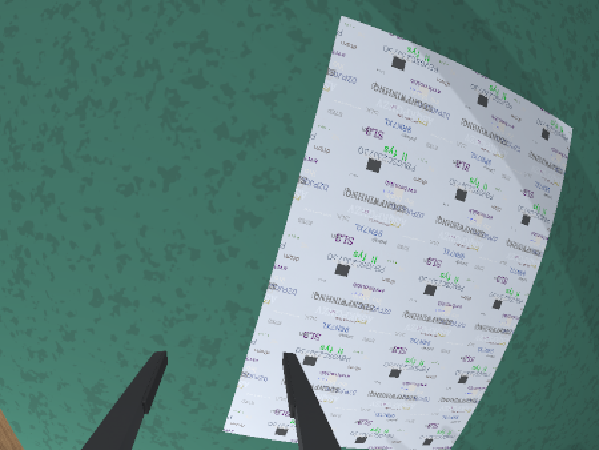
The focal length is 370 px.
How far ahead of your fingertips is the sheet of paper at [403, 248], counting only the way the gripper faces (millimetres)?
Depth-wise, along the approach, the sheet of paper at [403, 248] lies in front of the fingers by 105 millimetres.
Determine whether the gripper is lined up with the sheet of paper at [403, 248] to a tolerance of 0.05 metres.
no
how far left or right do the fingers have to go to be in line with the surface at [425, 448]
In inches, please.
To line the gripper up with the surface at [425, 448], it needs to move 6.3 inches to the right.
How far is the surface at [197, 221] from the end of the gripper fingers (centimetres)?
From the end effector fingertips to the surface at [197, 221] it is 10.9 centimetres.
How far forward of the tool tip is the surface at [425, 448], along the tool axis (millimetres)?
In the gripper's forward direction, the gap from the tips to the surface at [425, 448] measures 106 millimetres.
